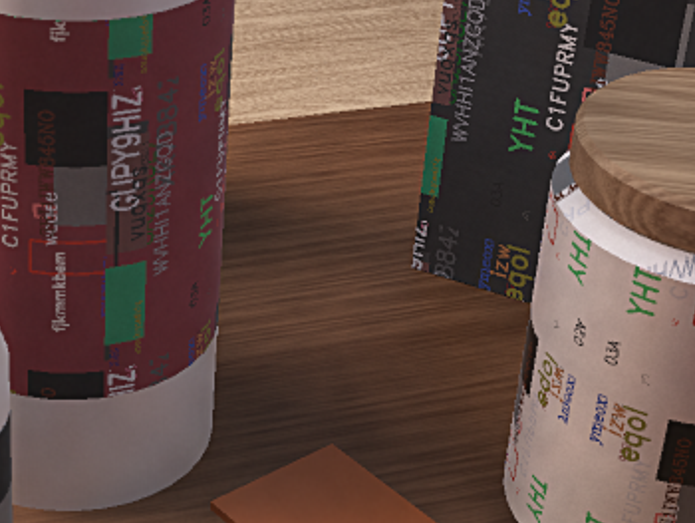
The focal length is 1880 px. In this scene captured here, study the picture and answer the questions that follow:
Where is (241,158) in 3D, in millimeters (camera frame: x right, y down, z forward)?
(-41, -40, 726)

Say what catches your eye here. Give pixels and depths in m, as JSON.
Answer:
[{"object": "jar", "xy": [692, 333], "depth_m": 0.475}, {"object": "box", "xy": [588, 6], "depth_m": 0.593}, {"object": "tile", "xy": [324, 520], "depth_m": 0.541}]

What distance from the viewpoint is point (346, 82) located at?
7.149 ft

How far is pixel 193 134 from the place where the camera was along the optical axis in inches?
19.47

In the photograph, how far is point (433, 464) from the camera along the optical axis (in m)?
0.57

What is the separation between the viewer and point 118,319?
1.667 feet

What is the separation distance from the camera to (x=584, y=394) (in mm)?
501

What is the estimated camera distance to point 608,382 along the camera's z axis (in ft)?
1.62

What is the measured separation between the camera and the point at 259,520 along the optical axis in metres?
0.54

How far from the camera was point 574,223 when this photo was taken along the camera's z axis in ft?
1.60

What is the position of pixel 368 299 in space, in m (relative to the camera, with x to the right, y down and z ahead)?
(0.007, 0.013, 0.648)
